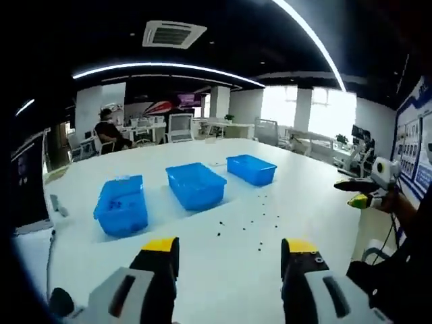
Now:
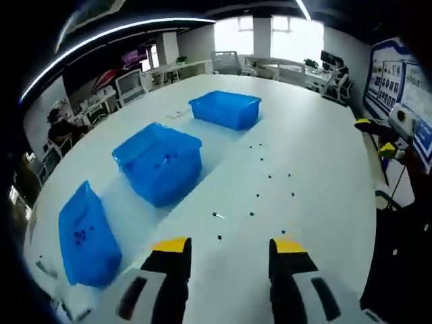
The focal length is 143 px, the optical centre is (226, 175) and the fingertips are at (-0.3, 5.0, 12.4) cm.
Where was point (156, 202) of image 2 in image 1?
[187, 206]
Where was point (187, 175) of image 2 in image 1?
[212, 198]
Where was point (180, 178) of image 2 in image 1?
[207, 199]
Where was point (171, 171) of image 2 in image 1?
[203, 192]
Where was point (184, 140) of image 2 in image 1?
[216, 178]
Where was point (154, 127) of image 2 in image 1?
[199, 166]
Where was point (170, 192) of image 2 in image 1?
[198, 204]
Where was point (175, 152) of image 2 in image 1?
[208, 183]
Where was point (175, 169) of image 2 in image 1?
[205, 192]
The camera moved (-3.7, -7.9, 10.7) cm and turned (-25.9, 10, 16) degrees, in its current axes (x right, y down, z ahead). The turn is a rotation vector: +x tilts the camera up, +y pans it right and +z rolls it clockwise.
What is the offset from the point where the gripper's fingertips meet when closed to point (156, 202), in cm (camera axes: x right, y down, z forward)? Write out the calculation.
In image 1: (187, 206)
Lens distortion: small
Corrected for the turn = (187, 206) rotated by (25.9, -10, -16) degrees = (161, 155)
Shift in y = 155 - 202 = -47 px
Pixels from centre = 155 - 175 = -20 px
Depth = (focal length × move down - pixels from centre × move ahead) / shift = (143 × (-7.9) - (-20) × 10.7) / (-47) = (-1129.7 - (-214)) / (-47) = -915.7 / (-47) = 19.5 cm
Right of the camera ≈ -10.7 cm
Down from the camera ≈ 4.0 cm
Offset = (right, down, depth) - fingertips = (-10.7, 4.0, 19.5) - (-0.3, 5.0, 12.4) = (-10.4, -1.0, 7.1) cm
Between the fingers? no
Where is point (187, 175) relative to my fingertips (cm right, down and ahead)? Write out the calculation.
In image 1: (212, 198)
Lens distortion: small
Corrected for the turn = (212, 198) rotated by (25.9, -10, -16) degrees = (183, 139)
Shift in y = 139 - 175 = -36 px
Pixels from centre = 139 - 175 = -36 px
Depth = (focal length × move down - pixels from centre × move ahead) / shift = (143 × (-7.9) - (-36) × 10.7) / (-36) = (-1129.7 - (-385.2)) / (-36) = -744.5 / (-36) = 20.7 cm
Right of the camera = (x - centre x) × depth / focal length = (187 - 226) × 20.7 / 143 = -5.6 cm
Down from the camera = (y - centre y) × depth / focal length = (175 - 175) × 20.7 / 143 = 0.0 cm
Offset = (right, down, depth) - fingertips = (-5.6, 0.0, 20.7) - (-0.3, 5.0, 12.4) = (-5.3, -5.0, 8.3) cm
Between the fingers? no
